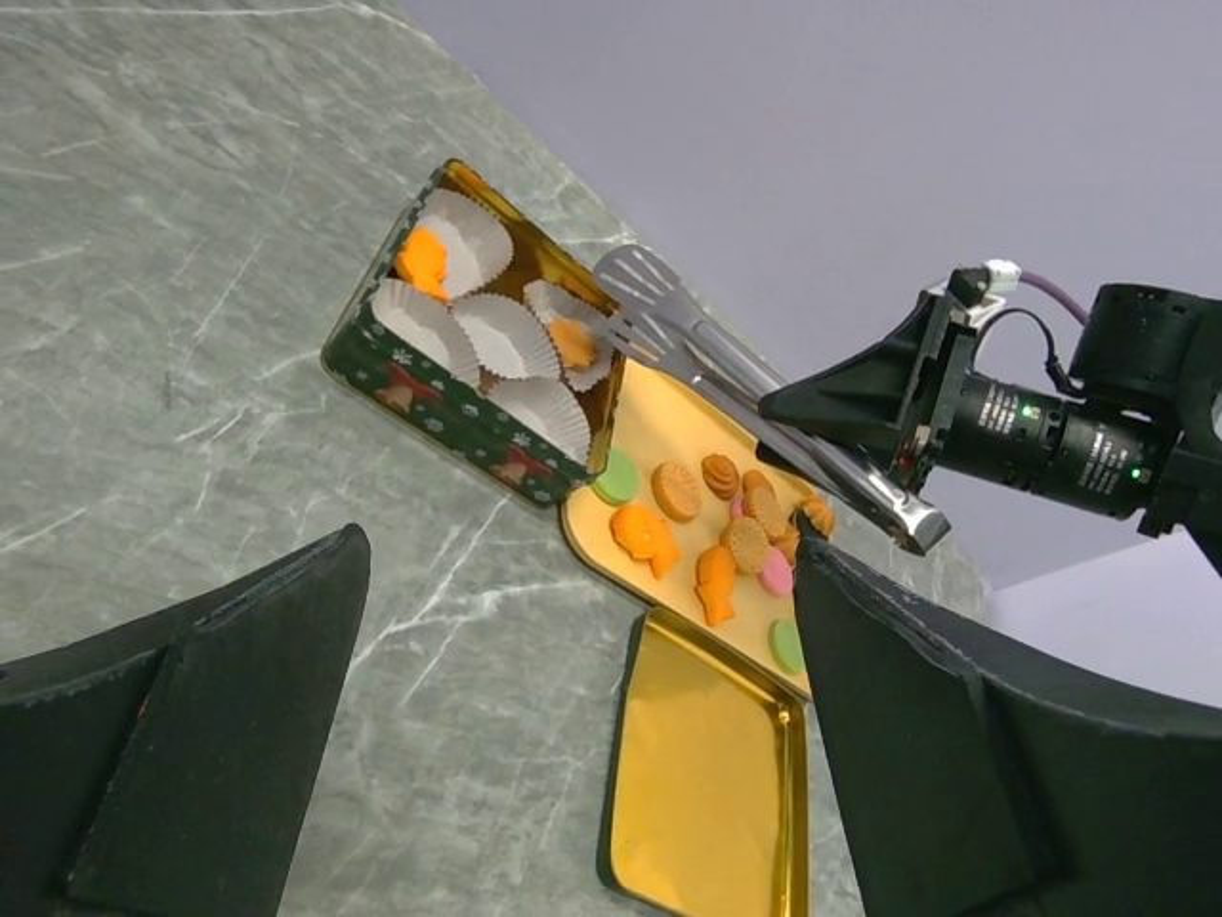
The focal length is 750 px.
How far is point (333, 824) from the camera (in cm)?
31.7
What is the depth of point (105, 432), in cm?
31.9
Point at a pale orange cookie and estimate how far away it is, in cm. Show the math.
Position in the image: (676, 491)
Edges: (654, 469), (698, 513)
Size in the image = √((698 − 654)² + (513 − 469)²) = 62 px
Actual size ≈ 4.9 cm
Depth = focal length × actual size ÷ size in the image = 750 × 4.9 ÷ 62 = 59.3 cm
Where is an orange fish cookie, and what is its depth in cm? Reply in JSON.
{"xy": [638, 530], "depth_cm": 51.5}
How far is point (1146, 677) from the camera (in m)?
0.85
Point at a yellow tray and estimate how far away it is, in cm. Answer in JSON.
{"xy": [663, 421], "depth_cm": 61.7}
